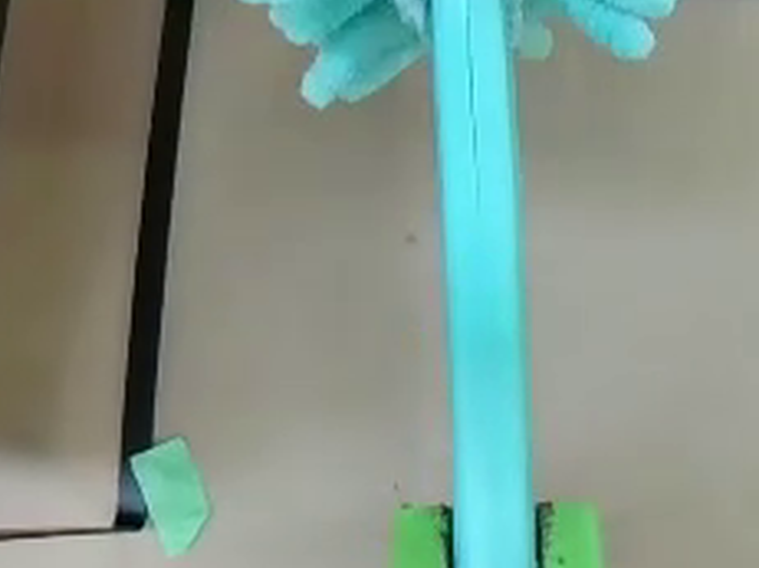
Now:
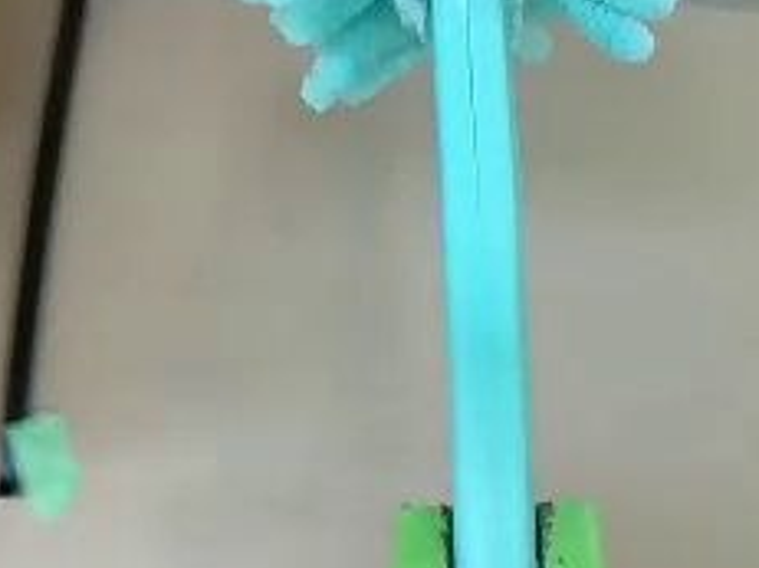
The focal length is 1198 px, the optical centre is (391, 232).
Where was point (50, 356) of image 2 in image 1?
[170, 379]
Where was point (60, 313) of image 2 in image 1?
[179, 334]
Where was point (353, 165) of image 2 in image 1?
hidden
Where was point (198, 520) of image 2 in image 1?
[336, 547]
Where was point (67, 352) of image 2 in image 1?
[188, 375]
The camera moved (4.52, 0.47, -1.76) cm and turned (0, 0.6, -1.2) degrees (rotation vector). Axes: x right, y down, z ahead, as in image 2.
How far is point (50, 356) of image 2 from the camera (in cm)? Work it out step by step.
In image 1: (170, 379)
Lens distortion: too large to triangulate
Depth: about 45.5 cm
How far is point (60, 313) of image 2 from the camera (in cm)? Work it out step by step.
In image 1: (179, 334)
Lens distortion: too large to triangulate
Depth: about 45.7 cm
